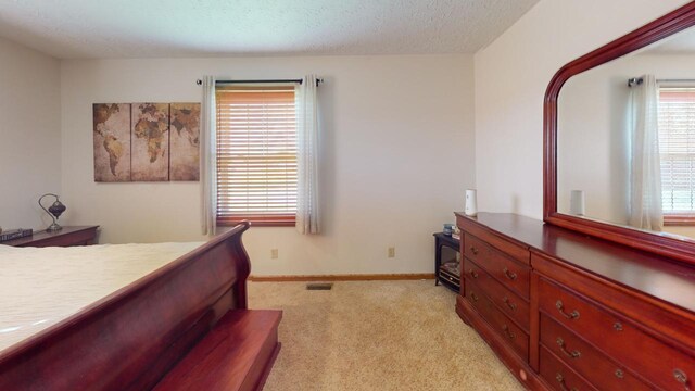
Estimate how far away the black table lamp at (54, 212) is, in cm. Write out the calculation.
Edges: (52, 193), (52, 231)
Physical size ≈ 38.8 cm
Size in the image = 231 - 193 = 38 px
Focal length ≈ 270 px
Distance = focal length × physical size / size in the image = 270 × 38.8 / 38 = 275.7 cm
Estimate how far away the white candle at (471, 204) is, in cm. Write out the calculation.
Edges: (470, 189), (470, 216)
Physical size ≈ 24.1 cm
Size in the image = 216 - 189 = 27 px
Distance = focal length × physical size / size in the image = 270 × 24.1 / 27 = 241.0 cm
